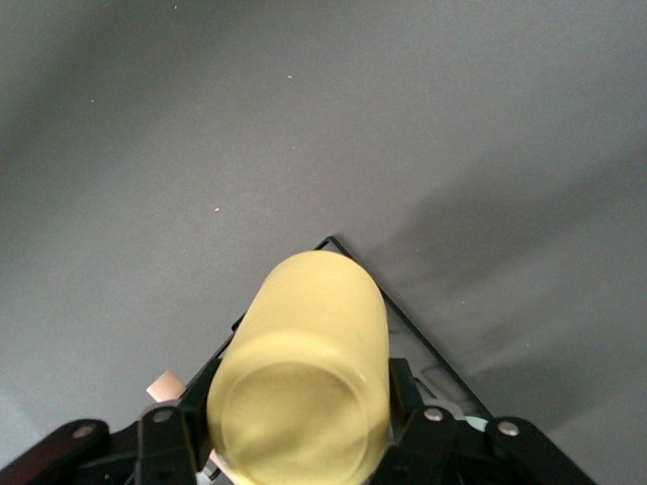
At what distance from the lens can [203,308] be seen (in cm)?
36.9

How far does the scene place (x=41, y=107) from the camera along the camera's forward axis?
1.155 feet

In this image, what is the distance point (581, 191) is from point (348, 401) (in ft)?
0.87

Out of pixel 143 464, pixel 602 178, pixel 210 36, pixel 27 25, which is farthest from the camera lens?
pixel 27 25

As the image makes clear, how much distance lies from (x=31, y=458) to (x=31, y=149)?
36.7cm

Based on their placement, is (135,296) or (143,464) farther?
(135,296)

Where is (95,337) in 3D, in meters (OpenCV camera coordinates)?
(-0.238, 0.097, 0.400)

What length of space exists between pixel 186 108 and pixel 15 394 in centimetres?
38.3

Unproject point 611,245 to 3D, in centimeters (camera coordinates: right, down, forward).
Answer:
(21.7, 0.1, 29.5)

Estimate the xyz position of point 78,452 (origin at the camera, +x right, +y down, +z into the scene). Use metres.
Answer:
(-0.062, 0.052, 0.097)

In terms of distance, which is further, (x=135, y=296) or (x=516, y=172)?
(x=135, y=296)

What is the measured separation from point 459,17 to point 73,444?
32.2 centimetres

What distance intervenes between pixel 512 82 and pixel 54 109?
0.39m

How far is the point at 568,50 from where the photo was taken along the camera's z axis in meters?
0.27

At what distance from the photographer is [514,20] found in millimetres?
273

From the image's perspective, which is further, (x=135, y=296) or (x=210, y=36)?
(x=135, y=296)

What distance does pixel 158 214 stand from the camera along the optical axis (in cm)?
35.6

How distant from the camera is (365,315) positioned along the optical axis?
15.2 centimetres

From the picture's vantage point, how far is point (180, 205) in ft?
1.15

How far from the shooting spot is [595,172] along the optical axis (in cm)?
28.6

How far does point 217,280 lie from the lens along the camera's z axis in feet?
1.18

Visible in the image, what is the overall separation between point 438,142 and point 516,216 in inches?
3.29

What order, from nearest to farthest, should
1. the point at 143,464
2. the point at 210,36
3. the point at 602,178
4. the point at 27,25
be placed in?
the point at 143,464, the point at 602,178, the point at 210,36, the point at 27,25
